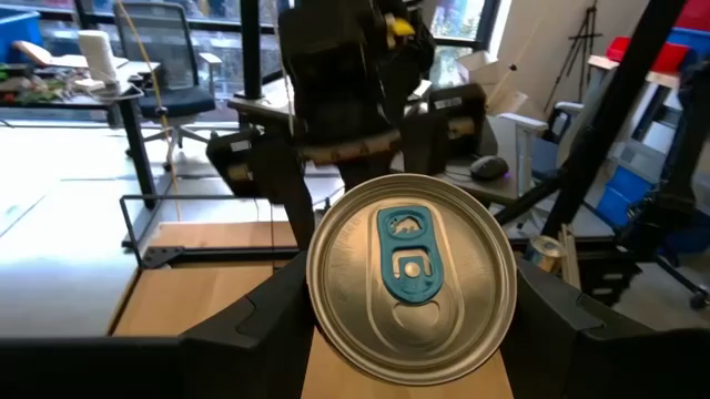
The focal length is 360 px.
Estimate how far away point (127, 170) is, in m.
2.532
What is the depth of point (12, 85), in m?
1.480
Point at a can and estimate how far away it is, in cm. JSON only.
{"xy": [411, 275], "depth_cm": 8.3}
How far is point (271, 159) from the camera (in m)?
0.226
